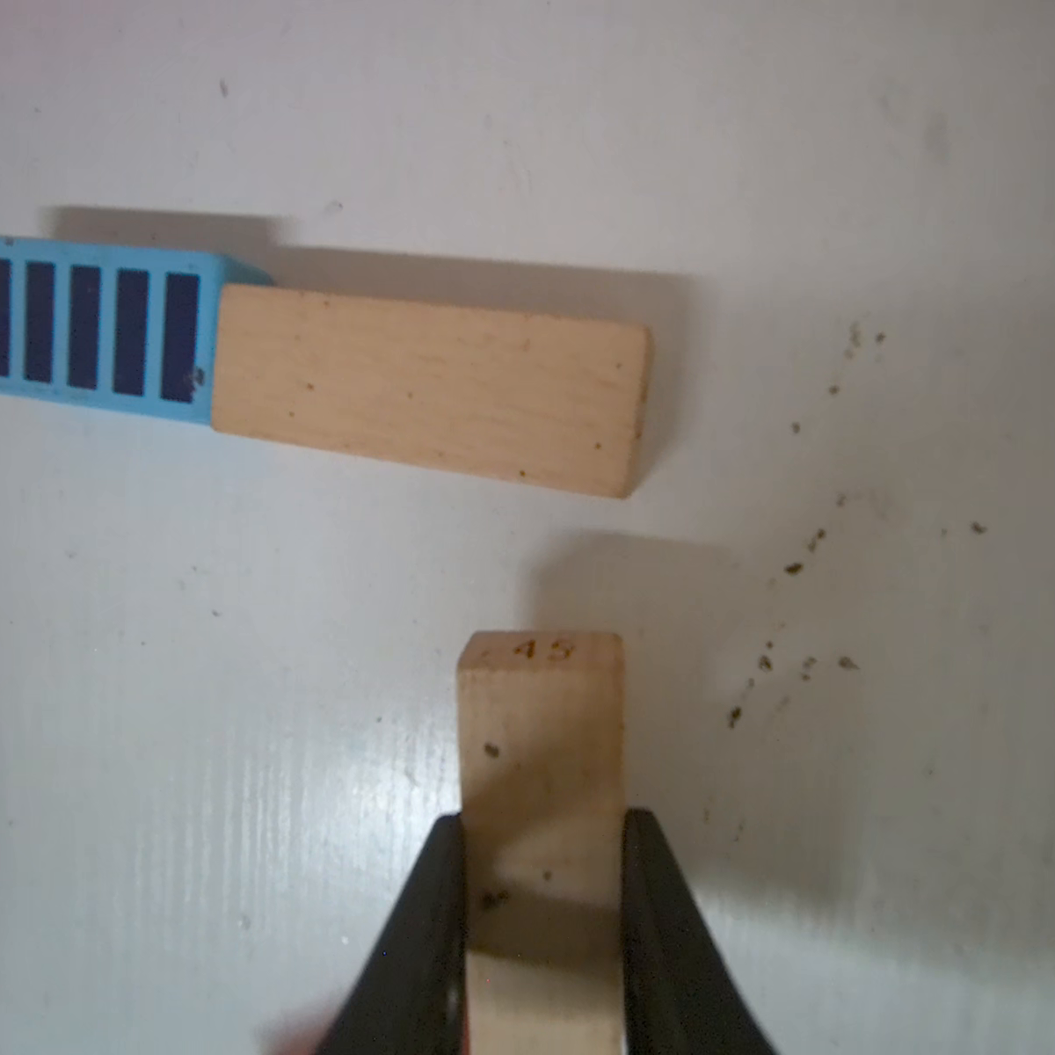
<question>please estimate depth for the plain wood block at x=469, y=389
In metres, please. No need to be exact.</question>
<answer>0.10</answer>
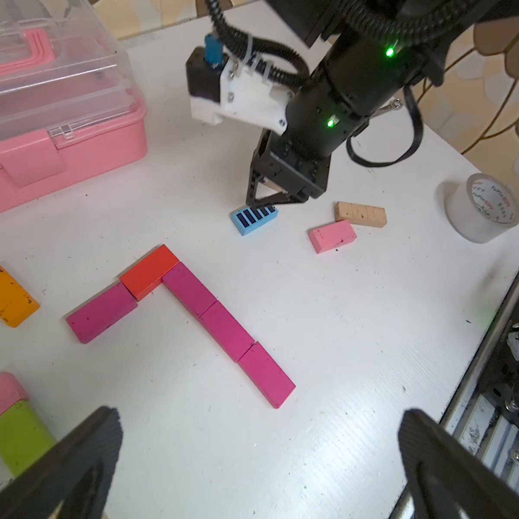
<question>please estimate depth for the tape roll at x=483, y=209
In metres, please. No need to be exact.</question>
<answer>0.46</answer>
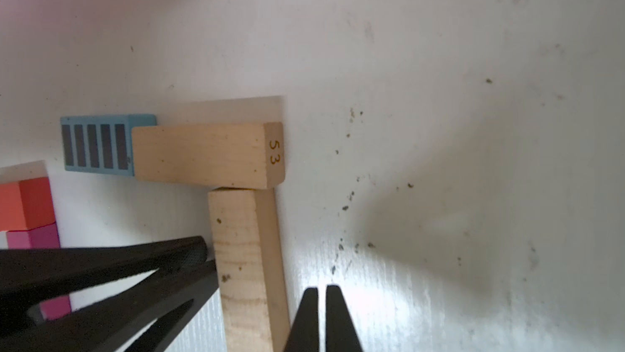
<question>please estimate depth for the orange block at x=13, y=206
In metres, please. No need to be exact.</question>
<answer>0.18</answer>
